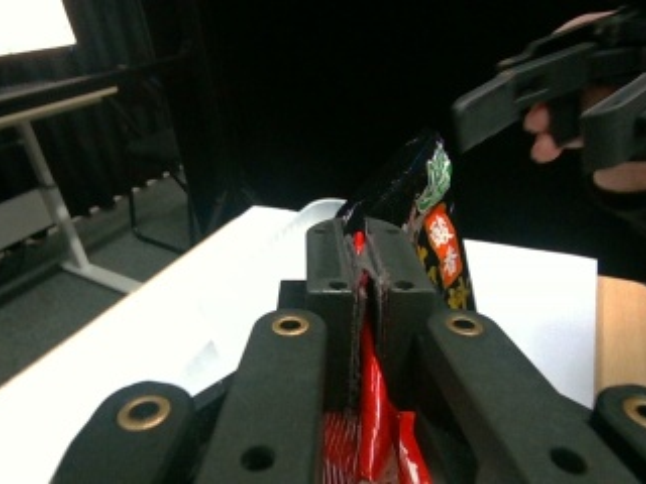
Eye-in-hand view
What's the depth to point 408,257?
Roughly 8.6cm from the viewpoint.
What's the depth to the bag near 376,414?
Roughly 7.5cm from the viewpoint.
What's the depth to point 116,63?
Roughly 237.4cm from the viewpoint.
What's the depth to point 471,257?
Roughly 56.3cm from the viewpoint.
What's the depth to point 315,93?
Roughly 136.3cm from the viewpoint.
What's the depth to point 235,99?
Roughly 151.8cm from the viewpoint.
